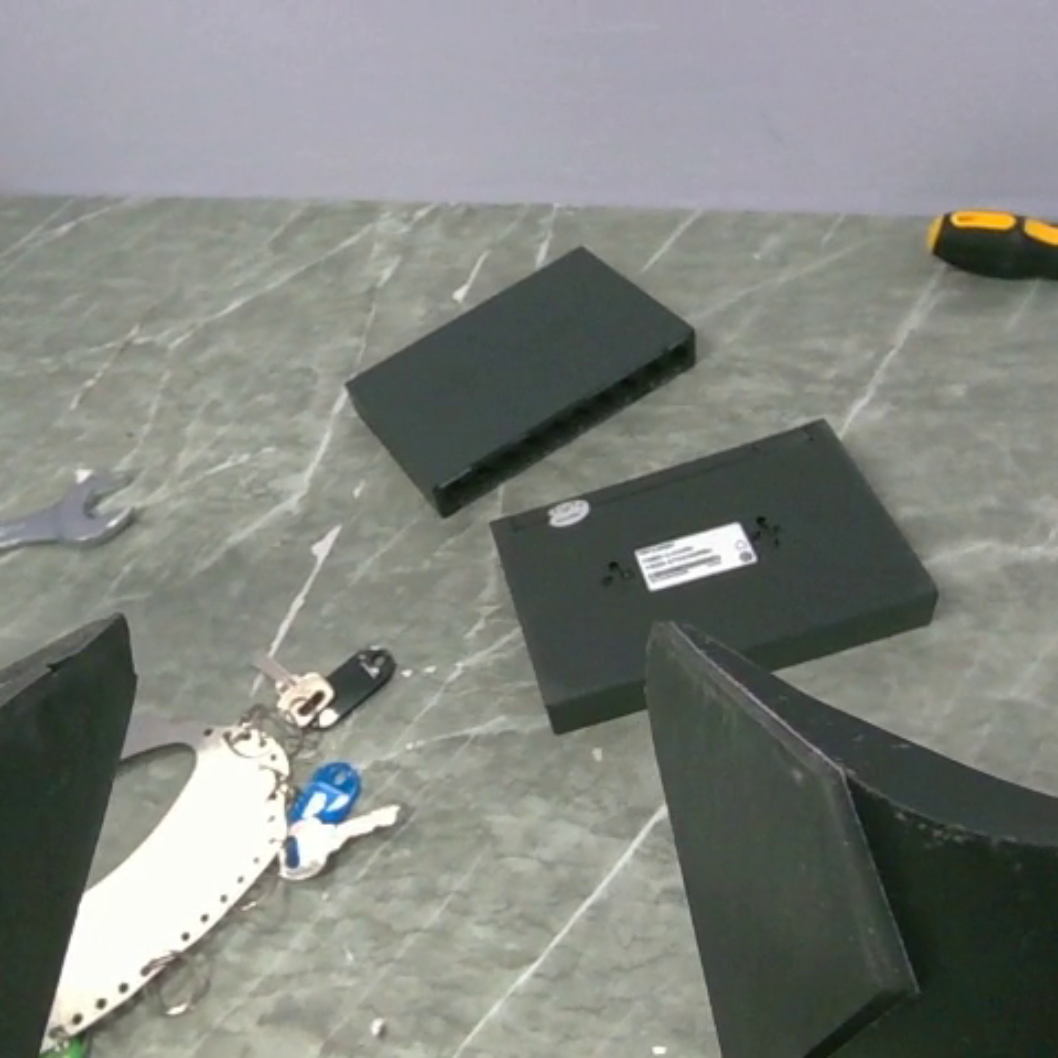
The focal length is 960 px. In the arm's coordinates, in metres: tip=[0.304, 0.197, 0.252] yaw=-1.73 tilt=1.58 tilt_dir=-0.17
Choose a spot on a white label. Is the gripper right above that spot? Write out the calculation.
White label: pixel (704, 552)
Going straight down, the gripper lands at: (594, 1021)
Offset right in the picture ≈ 0.069 m
Offset up in the picture ≈ 0.170 m
Picture right, in the arm's axes = (cos(yaw), sin(yaw)) = (cos(-1.73), sin(-1.73)) = (-0.159, -0.987)
Picture up, in the arm's axes = (-sin(yaw), cos(yaw)) = (0.987, -0.159)
Move = offset right * picture right + offset up * picture up = 0.069 * (-0.159, -0.987) + 0.170 * (0.987, -0.159) = (0.157, -0.095) m
Target = tip + move = (0.304, 0.197) + (0.157, -0.095) = (0.461, 0.102) m
Distance to move = sqrt(0.157^2 + (-0.095)^2) = 0.184 m
Lined up (within 0.02 m)? 0.184 >= 0.02, so no
